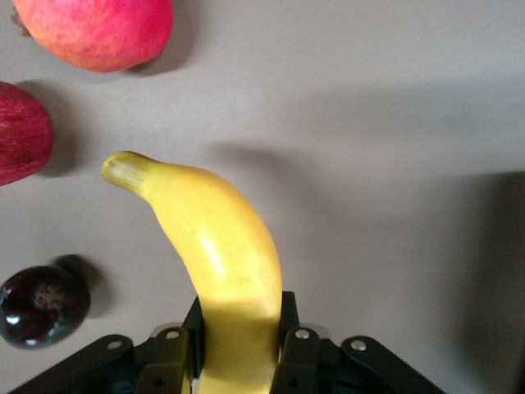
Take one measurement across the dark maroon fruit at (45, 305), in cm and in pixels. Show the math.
Real size ~ 5.6 cm
Edges: (45, 266), (45, 345)
Size in pixels = 345 - 266 = 79 px
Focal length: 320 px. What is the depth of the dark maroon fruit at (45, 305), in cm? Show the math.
Depth = focal length * real size / size in pixels = 320 * 5.6 / 79 = 22.7 cm
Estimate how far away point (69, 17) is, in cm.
15.0
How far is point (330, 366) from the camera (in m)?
0.11
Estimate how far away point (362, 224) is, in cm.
22.7
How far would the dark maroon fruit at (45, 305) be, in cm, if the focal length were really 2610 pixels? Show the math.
Depth = focal length * real size / size in pixels = 2610 * 5.6 / 79 = 185.0 cm
